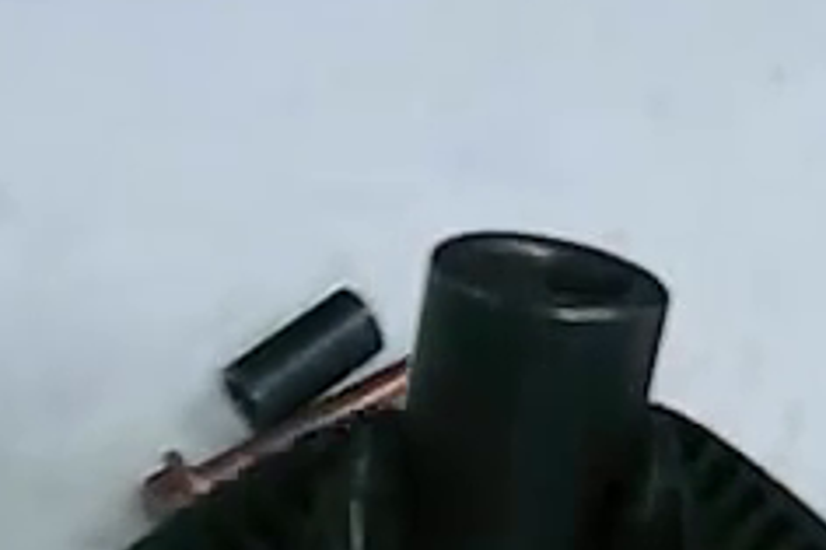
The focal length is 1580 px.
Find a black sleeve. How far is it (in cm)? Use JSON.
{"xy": [526, 359], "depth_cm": 12.3}
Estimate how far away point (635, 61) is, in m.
0.43
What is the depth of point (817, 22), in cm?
43.9
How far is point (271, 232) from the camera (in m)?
0.38
